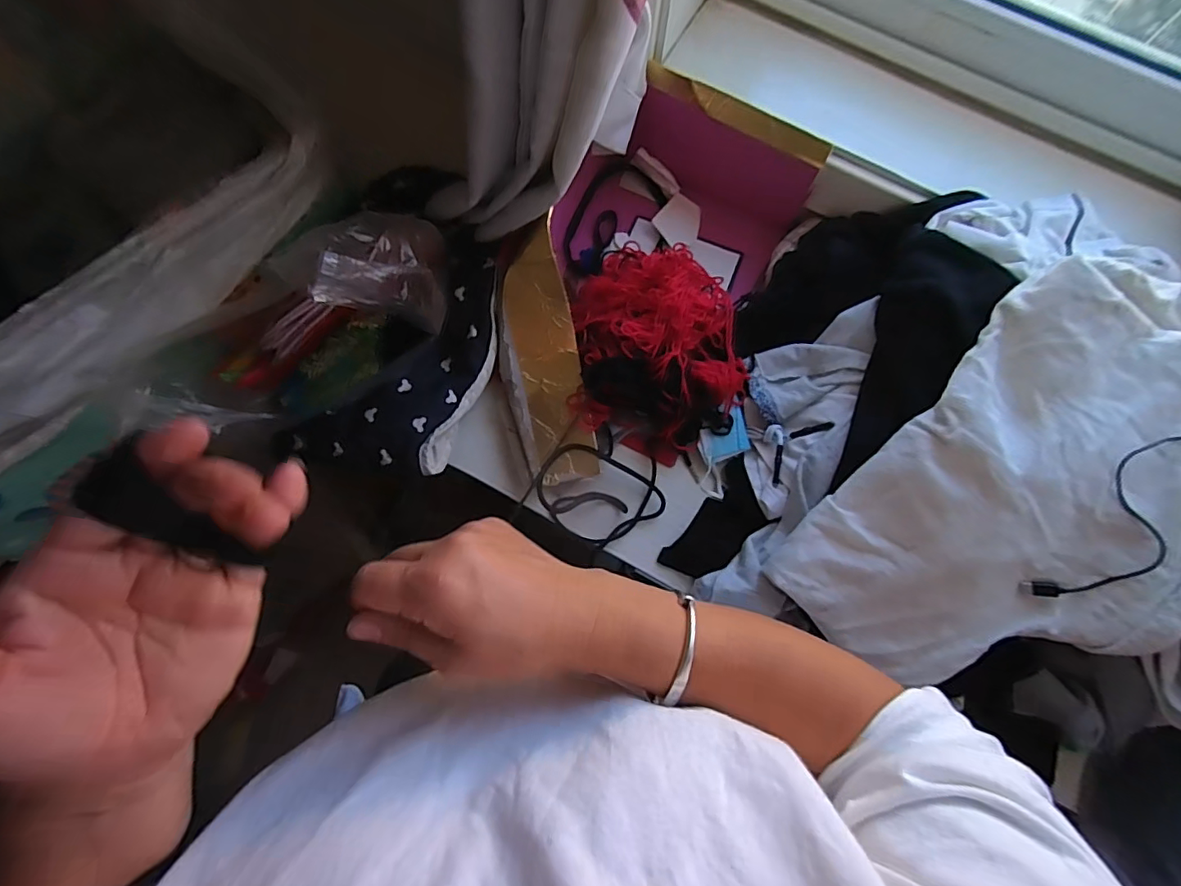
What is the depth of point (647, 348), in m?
0.508
